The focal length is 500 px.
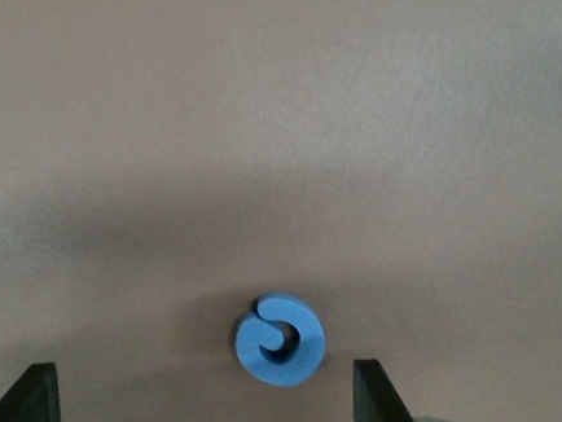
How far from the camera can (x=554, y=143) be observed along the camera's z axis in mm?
188

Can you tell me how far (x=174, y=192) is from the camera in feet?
0.618

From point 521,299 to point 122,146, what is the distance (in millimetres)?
159

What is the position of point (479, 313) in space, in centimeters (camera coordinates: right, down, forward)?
(7.3, 3.8, 19.3)

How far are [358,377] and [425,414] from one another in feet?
0.222

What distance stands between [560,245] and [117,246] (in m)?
0.165

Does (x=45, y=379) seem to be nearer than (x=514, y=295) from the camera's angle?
Yes

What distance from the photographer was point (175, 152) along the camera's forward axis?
187 millimetres

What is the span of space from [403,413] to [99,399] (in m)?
0.127

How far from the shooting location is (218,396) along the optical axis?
0.195 m

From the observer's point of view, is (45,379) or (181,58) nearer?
(45,379)

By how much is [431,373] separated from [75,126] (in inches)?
6.47

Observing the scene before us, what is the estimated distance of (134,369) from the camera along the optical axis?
0.194m

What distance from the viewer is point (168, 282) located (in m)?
0.191

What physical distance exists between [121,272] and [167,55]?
85mm

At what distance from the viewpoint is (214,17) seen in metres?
0.183

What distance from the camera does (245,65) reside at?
0.606 ft

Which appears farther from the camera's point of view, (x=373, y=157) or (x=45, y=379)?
(x=373, y=157)

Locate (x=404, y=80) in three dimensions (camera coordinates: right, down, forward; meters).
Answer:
(0.045, -0.048, 0.186)

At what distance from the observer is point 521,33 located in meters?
0.185

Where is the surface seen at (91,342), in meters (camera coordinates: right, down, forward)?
(-0.074, 0.051, 0.193)
